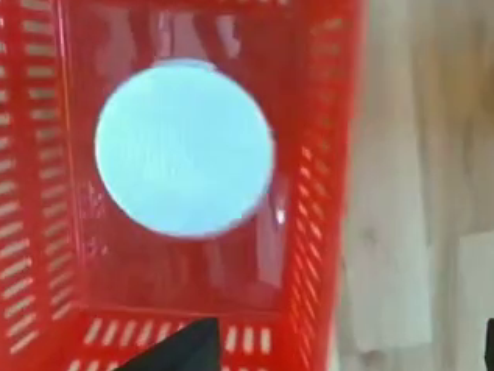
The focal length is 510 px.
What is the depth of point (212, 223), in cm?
13.4
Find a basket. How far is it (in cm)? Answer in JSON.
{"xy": [83, 287], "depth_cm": 20.9}
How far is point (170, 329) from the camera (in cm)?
21.0
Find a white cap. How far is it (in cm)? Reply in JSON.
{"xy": [184, 137], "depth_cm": 12.5}
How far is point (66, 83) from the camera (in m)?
0.182
